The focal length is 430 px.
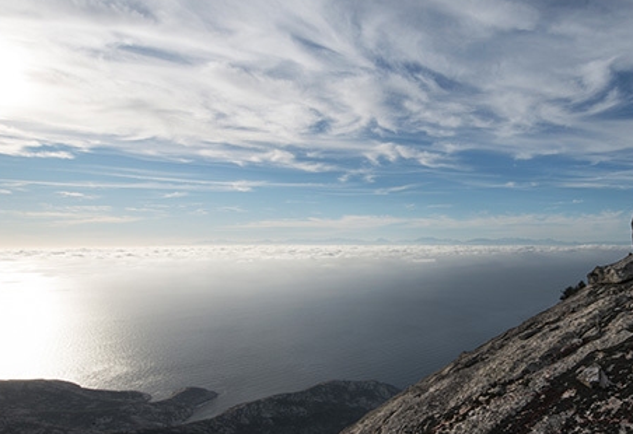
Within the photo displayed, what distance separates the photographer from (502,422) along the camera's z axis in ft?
40.0

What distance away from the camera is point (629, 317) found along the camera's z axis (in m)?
13.7

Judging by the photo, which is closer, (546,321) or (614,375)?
(614,375)

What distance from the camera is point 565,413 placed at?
1102 cm

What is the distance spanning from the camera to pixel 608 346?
12758mm

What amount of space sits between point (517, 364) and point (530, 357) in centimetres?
56

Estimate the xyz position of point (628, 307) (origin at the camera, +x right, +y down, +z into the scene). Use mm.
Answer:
(12189, 3526, 14546)

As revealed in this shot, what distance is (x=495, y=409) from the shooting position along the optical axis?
42.7 feet

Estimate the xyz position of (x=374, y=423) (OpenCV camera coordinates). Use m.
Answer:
(2.68, 9.10, 18.14)

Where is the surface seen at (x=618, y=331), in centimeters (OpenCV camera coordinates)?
(1077, 407, 1327)

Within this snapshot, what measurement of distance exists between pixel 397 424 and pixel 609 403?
824cm

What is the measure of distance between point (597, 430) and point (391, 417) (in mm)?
8881

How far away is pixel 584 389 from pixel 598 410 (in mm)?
1045

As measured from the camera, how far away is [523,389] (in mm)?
13114

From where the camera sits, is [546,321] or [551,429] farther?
[546,321]

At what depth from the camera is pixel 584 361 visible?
12.7 m

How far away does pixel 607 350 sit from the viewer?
12.6m

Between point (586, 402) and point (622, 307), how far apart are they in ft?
19.8

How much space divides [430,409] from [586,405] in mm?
6378

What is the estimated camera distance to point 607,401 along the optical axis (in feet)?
34.8
